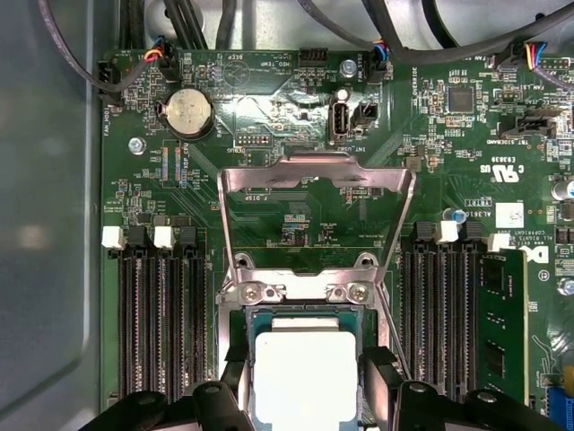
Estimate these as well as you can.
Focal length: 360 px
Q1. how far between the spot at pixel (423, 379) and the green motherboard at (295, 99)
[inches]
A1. 5.4

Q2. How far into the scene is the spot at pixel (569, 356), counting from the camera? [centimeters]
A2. 16.0

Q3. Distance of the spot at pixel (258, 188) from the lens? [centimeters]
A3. 15.8

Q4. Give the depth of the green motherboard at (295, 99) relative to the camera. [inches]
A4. 6.3

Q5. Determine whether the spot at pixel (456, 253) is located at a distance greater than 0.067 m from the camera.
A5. Yes.

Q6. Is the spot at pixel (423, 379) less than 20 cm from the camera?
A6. Yes.

